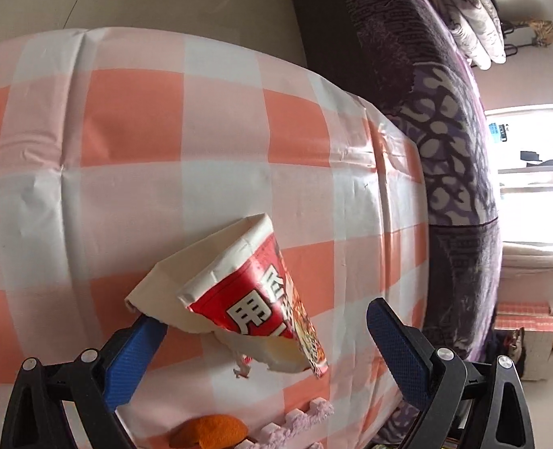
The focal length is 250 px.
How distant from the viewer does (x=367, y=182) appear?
231mm

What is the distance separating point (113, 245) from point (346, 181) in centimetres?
18.9

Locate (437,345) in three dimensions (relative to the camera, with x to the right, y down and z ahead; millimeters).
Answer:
(301, 218, 348)

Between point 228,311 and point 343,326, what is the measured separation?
0.157m

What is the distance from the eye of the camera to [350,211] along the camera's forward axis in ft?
0.708

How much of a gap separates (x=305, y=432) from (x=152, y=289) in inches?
9.21

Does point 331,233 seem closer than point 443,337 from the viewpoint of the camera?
Yes

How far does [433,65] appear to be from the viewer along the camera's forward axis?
1.025ft

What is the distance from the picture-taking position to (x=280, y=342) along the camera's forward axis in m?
0.113

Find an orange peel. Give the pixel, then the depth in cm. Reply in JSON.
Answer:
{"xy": [208, 431], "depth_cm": 11.8}

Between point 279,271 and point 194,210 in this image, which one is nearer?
point 279,271

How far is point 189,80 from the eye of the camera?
13.8 cm

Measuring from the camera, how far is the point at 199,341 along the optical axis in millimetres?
142

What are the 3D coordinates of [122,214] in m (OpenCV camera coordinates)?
(-0.086, -0.006, 0.119)

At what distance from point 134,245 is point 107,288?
0.098 ft

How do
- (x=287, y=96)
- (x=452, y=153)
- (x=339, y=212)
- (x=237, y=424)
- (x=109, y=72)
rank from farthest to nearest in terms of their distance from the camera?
(x=452, y=153) → (x=339, y=212) → (x=287, y=96) → (x=237, y=424) → (x=109, y=72)

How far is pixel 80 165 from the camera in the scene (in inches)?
4.07

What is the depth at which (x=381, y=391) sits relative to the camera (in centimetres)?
26.6
